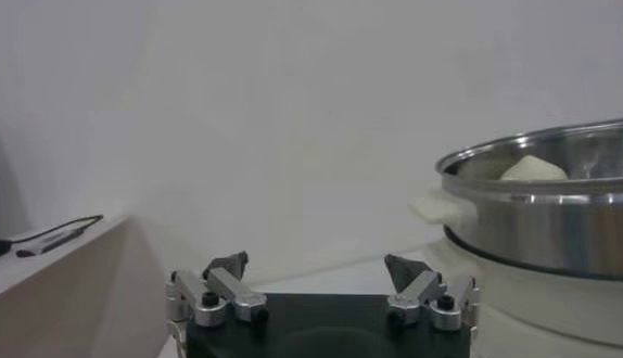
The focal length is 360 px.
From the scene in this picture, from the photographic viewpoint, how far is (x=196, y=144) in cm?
68.0

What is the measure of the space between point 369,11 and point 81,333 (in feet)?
2.857

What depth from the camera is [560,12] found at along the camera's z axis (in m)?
0.653

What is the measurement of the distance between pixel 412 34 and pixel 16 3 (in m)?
0.731

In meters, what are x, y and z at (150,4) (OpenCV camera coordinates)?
(-0.296, -0.319, 0.639)

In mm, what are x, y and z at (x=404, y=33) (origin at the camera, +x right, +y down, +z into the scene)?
(171, -270, 657)

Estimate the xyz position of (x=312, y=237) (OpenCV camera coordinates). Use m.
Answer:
(0.001, 0.115, 0.713)

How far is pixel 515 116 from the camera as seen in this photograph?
2.234ft

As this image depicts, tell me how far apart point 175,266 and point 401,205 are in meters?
0.469

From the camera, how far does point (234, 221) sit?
0.705m

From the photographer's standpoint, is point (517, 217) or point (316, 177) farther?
point (316, 177)

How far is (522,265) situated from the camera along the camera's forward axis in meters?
0.298

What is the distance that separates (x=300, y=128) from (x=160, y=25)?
320 mm

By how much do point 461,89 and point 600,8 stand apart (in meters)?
0.282

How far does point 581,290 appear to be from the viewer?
0.271 m

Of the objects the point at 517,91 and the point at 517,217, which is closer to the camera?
the point at 517,217

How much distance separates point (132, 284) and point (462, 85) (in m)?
0.762

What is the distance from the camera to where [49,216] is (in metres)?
0.698

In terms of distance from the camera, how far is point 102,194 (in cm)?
69.2

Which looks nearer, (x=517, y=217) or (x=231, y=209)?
(x=517, y=217)

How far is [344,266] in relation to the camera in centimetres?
71.3
